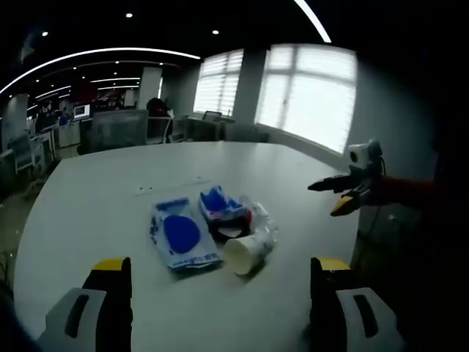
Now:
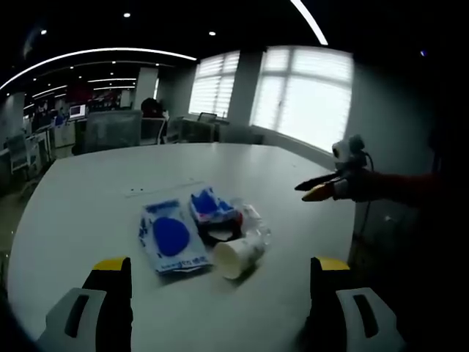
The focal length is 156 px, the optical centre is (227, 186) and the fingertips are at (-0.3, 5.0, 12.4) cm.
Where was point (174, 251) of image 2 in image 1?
[186, 248]
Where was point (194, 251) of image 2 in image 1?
[205, 248]
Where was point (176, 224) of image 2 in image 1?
[186, 221]
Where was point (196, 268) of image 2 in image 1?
[207, 264]
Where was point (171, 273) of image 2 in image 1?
[183, 270]
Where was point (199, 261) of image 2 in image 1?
[210, 257]
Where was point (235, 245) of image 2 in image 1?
[245, 241]
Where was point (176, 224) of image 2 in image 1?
[187, 221]
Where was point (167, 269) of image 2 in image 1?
[179, 265]
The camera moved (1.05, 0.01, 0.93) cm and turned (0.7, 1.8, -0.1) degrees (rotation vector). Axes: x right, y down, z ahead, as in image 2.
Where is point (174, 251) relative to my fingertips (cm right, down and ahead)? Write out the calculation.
Same point in image 1: (186, 248)
Lens distortion: small
Without the rotation = (186, 248) rotated by (-0.7, -1.8, 0.1) degrees = (180, 251)
Shift in x = 180 - 174 = 6 px, too small to triangulate
Depth ≈ 27.7 cm
Right of the camera ≈ -10.4 cm
Down from the camera ≈ 12.7 cm
Offset = (right, down, depth) - fingertips = (-10.4, 12.7, 27.7) - (-0.3, 5.0, 12.4) = (-10.1, 7.7, 15.3) cm
Between the fingers? no
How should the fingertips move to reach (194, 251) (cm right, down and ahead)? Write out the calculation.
Same point in image 1: (205, 248)
Lens distortion: small
Without the rotation = (205, 248) rotated by (-0.7, -1.8, 0.1) degrees = (200, 250)
Shift in x = 200 - 194 = 6 px, too small to triangulate
Depth ≈ 28.8 cm
Right of the camera ≈ -6.6 cm
Down from the camera ≈ 13.0 cm
Offset = (right, down, depth) - fingertips = (-6.6, 13.0, 28.8) - (-0.3, 5.0, 12.4) = (-6.3, 8.0, 16.4) cm
Between the fingers? no
